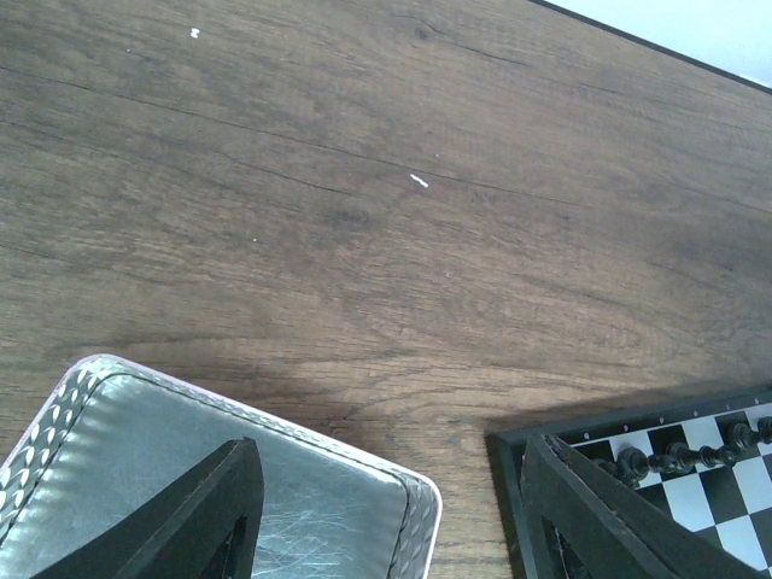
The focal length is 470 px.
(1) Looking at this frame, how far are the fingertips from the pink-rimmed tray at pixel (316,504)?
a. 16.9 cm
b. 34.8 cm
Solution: a
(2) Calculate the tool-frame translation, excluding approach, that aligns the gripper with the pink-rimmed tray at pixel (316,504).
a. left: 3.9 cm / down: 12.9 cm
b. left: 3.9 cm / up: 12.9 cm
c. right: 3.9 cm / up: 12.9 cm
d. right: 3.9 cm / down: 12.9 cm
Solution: a
